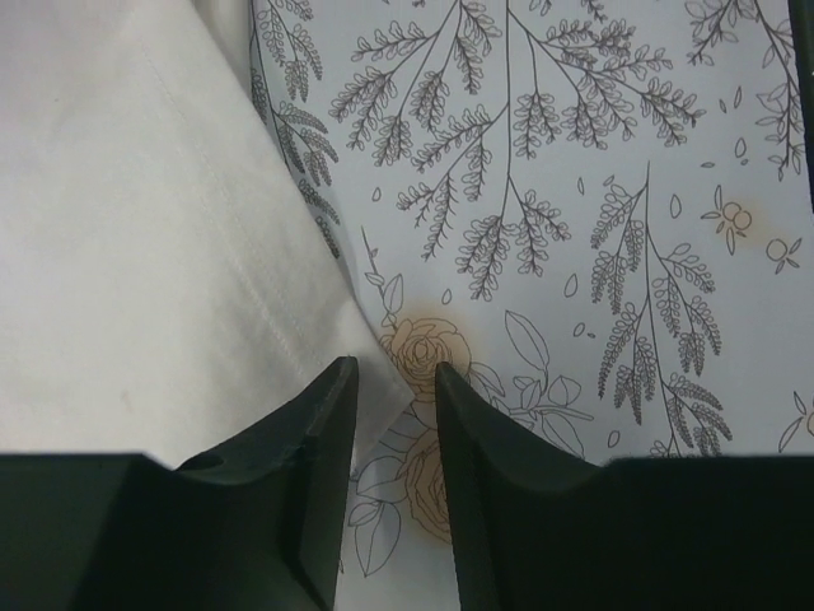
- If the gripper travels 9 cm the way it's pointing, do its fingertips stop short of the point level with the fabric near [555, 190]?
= nope
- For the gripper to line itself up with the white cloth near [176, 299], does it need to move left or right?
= left
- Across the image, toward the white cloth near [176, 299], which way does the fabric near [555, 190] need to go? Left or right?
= left
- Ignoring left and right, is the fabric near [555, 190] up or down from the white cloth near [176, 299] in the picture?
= up
